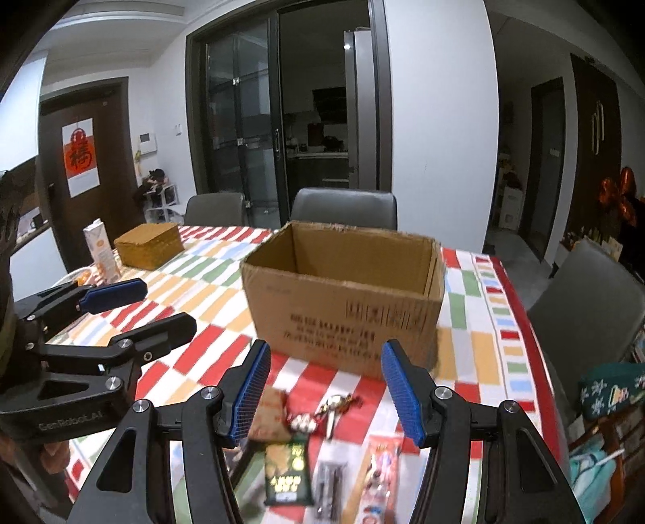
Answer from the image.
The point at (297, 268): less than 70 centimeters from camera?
Yes.

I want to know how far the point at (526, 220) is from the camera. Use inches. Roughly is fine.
99

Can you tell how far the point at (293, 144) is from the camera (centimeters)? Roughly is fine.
354

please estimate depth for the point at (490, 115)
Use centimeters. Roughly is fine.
89

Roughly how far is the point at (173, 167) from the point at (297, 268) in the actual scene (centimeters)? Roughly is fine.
215

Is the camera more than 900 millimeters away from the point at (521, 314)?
No.

